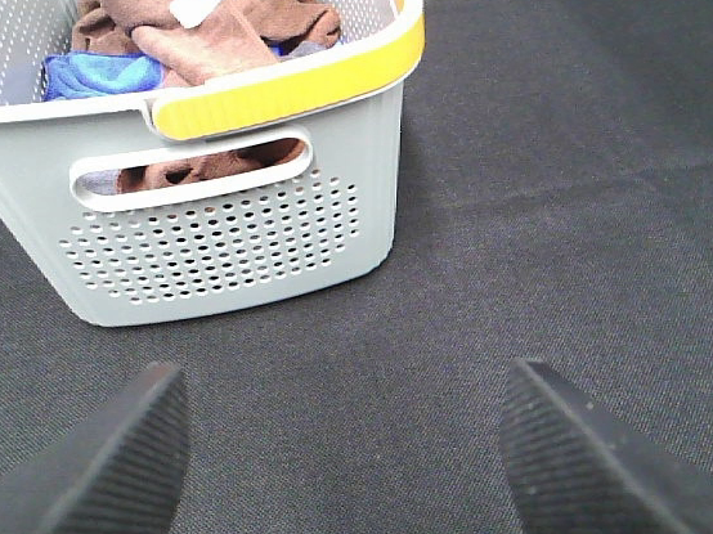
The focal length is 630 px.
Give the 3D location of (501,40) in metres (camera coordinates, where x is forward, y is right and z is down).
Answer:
(0.615, 0.141, -0.220)

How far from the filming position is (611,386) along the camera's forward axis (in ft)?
1.280

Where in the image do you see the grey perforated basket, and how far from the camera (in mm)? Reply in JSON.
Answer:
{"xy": [229, 237], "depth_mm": 359}

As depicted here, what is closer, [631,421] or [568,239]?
[631,421]

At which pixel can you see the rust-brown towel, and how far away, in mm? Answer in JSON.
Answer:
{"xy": [210, 18], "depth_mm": 454}

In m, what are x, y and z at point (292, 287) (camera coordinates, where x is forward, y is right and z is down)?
(0.419, -0.042, 0.014)

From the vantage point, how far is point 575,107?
54.8 cm

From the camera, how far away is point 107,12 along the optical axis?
19.06 inches

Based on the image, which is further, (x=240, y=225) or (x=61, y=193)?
(x=240, y=225)

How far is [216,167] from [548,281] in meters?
0.235

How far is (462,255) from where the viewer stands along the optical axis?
45.5 cm

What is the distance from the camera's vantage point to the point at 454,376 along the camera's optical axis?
397mm

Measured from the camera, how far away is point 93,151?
0.285 m

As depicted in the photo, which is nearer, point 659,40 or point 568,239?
point 568,239

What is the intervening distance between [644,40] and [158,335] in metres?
0.512

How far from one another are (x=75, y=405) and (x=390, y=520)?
7.96 inches

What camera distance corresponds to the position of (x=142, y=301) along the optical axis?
0.390 m

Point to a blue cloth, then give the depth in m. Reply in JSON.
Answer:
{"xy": [95, 71], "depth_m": 0.474}

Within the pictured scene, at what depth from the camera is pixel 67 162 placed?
0.945ft
